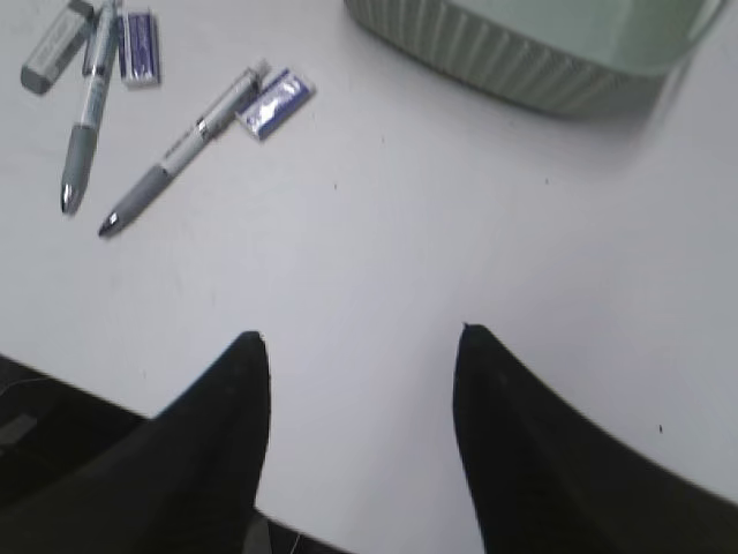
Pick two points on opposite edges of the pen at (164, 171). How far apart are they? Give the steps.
True size ≈ 14.1 cm
Opposite edges: (101, 236), (268, 65)
Size in the image = √((268 - 101)² + (236 - 65)²) = 239 px
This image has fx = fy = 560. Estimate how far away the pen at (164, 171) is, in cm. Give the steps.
Distance from the camera = focal length · true size / size in the image = 560 · 14.1 / 239 = 33.0 cm
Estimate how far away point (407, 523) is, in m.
0.32
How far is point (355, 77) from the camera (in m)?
0.35
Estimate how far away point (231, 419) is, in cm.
8.9
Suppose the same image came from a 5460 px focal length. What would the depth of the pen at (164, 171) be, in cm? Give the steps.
Distance from the camera = focal length · true size / size in the image = 5460 · 14.1 / 239 = 322.1 cm
